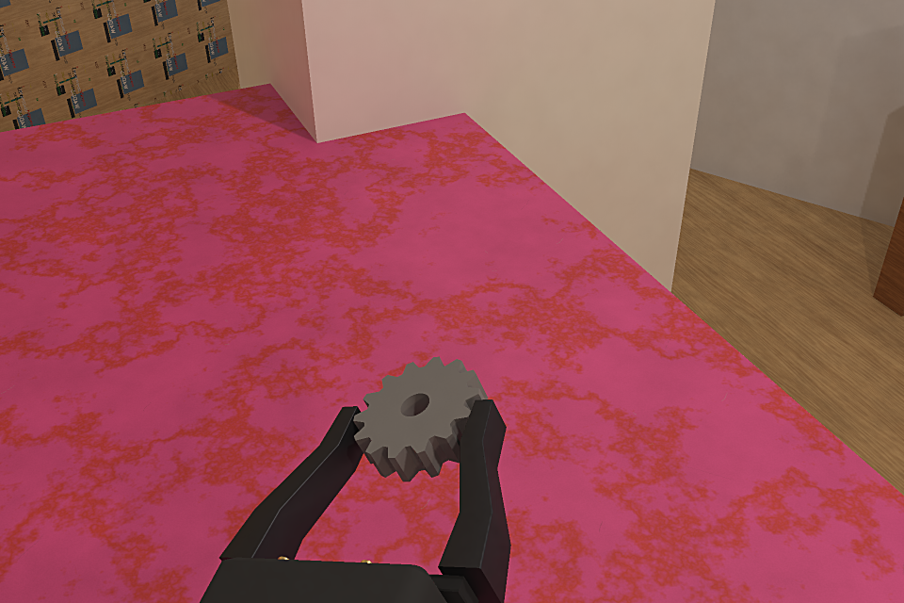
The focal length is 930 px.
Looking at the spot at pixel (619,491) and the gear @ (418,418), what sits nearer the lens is the gear @ (418,418).
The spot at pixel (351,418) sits 15.1 inches from the camera.
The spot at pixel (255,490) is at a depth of 21.3 inches.
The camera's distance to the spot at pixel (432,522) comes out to 20.5 inches.
